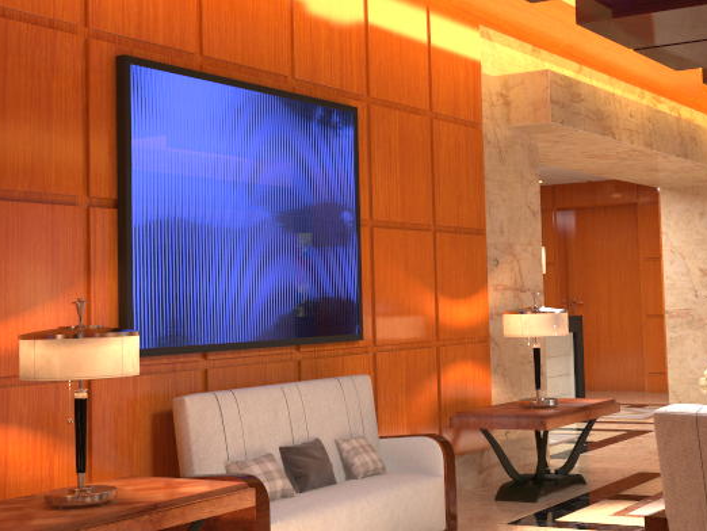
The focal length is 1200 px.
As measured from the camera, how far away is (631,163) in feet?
40.1

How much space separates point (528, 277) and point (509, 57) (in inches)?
70.2

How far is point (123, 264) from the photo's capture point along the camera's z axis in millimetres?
5830

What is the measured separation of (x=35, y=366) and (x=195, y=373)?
1.66 m

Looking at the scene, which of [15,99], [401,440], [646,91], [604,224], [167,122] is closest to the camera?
[15,99]

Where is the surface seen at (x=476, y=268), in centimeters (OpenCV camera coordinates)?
(91, 3, 883)

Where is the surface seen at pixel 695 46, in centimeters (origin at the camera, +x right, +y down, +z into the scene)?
(266, -171, 911)

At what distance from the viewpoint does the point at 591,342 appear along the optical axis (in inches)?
686

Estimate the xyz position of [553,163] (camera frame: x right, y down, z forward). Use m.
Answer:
(2.03, -1.04, 12.08)

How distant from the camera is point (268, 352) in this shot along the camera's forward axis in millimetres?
6776

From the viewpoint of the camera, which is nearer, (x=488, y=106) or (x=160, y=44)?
(x=160, y=44)

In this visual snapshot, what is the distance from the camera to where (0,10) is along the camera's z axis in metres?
5.36

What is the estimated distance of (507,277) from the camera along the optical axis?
934cm

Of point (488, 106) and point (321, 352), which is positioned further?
point (488, 106)

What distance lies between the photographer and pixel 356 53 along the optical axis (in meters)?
7.63

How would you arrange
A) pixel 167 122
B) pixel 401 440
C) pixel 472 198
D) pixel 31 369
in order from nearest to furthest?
pixel 31 369, pixel 167 122, pixel 401 440, pixel 472 198

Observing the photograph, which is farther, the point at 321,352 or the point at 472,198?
the point at 472,198

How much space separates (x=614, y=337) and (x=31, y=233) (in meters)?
12.9

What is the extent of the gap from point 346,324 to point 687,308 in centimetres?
869

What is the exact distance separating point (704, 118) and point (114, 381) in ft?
32.2

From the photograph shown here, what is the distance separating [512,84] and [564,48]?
1.19m

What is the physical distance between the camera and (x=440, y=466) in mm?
6876

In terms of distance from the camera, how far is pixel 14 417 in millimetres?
5325
